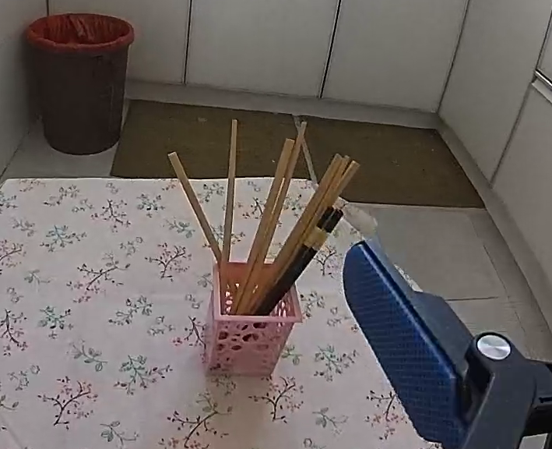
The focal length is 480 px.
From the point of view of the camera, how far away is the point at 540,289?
3.230 feet

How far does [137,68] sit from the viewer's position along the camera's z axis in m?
1.253

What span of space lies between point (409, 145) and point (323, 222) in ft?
3.569

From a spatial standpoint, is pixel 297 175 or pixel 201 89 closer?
pixel 297 175

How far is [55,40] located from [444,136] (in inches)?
47.12

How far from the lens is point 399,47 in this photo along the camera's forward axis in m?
1.297

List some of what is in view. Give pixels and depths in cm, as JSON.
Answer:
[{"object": "floral tablecloth", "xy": [75, 424], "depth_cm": 39.2}]

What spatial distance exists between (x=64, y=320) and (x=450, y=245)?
0.910 meters

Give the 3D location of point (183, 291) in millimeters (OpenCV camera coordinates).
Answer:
(-103, 78, 545)

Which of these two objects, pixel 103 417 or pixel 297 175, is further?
pixel 297 175

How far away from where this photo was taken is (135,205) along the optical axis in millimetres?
625

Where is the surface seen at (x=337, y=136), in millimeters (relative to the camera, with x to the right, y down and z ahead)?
(184, -248, 1392)

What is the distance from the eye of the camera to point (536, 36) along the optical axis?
953 millimetres

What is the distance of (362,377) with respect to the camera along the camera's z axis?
502 mm

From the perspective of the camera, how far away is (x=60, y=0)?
1080 mm

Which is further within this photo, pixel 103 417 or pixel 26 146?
pixel 26 146

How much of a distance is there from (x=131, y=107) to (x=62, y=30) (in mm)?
321

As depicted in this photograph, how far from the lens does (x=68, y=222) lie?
579 millimetres
